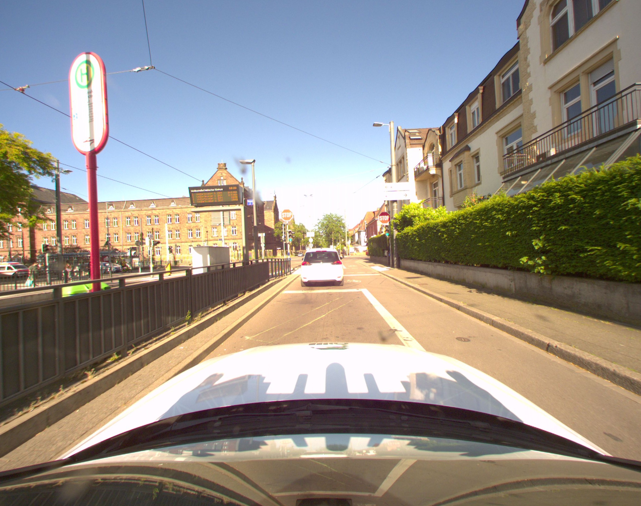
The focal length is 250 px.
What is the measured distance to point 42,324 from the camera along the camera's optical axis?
221 centimetres

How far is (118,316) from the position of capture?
2.97 metres

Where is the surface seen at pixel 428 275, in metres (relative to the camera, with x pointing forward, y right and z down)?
(11.64, 5.14, 1.03)

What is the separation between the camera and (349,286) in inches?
404

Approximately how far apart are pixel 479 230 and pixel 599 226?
10.7 feet

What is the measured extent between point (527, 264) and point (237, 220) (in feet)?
192

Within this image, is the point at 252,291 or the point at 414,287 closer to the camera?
the point at 252,291

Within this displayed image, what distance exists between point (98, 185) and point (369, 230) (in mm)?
62338

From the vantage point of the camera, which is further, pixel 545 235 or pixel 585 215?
pixel 545 235

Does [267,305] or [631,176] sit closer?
[631,176]

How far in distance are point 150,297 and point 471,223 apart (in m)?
8.54

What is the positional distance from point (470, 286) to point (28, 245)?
299 ft

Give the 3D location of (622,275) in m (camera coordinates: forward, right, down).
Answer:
(3.83, 4.80, 0.34)

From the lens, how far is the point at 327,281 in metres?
10.7

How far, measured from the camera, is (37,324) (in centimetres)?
220

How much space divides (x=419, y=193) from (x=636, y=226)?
21.1 meters

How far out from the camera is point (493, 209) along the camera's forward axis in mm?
6646

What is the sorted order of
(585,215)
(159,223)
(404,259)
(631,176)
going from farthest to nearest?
(159,223) > (404,259) > (585,215) > (631,176)

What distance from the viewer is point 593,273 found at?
14.3ft

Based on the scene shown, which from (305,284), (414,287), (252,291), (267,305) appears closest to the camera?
(267,305)

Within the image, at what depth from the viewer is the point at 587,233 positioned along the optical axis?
4292mm

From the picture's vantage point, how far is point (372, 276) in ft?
45.3

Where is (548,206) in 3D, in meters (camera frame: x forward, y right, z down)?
(4.95, 4.69, -0.94)
